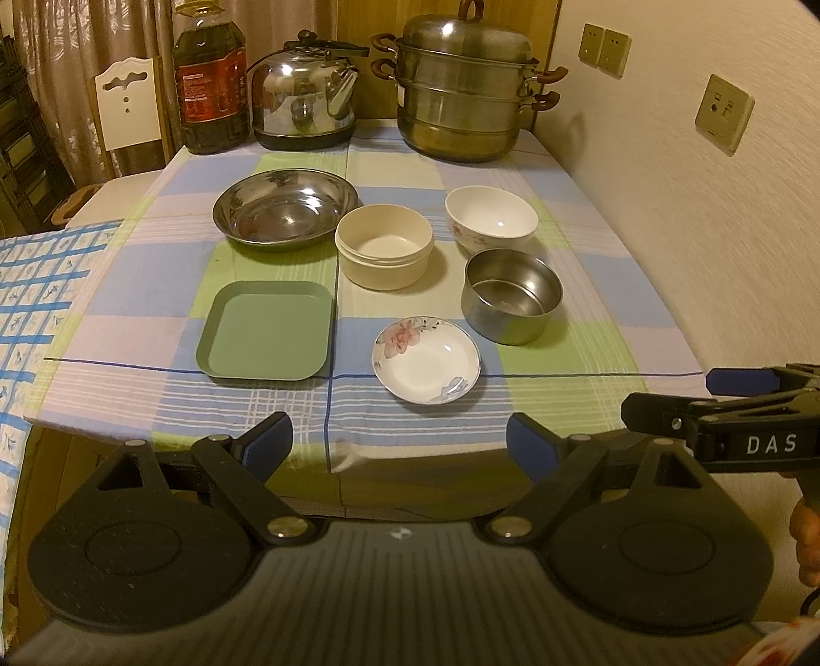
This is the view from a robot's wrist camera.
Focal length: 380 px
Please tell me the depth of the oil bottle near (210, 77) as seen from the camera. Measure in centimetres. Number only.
56.2
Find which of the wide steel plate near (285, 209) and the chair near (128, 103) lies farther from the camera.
chair
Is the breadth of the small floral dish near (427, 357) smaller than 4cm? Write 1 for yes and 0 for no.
0
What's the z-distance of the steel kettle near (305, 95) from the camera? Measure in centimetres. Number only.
63.1
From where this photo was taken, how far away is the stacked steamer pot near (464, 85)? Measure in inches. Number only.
22.4
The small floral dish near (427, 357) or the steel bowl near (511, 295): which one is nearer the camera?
small floral dish
